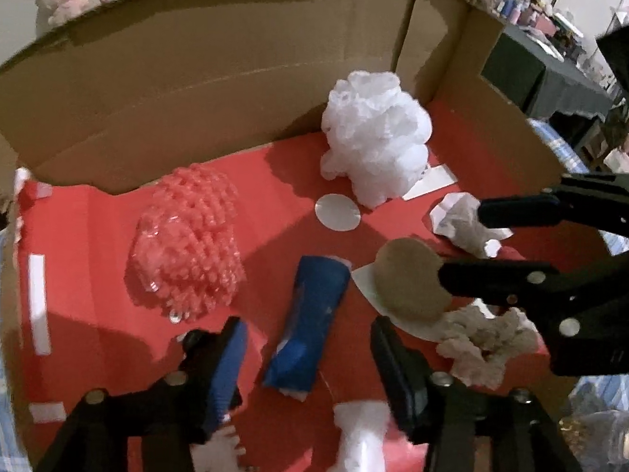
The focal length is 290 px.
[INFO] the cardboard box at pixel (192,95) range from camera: 6.0 inches
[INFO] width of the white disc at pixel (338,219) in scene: 1.2 inches
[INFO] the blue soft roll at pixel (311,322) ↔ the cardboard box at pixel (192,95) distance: 5.9 inches
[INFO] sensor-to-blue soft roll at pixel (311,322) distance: 5.6 inches
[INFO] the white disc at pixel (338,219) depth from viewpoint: 7.6 inches
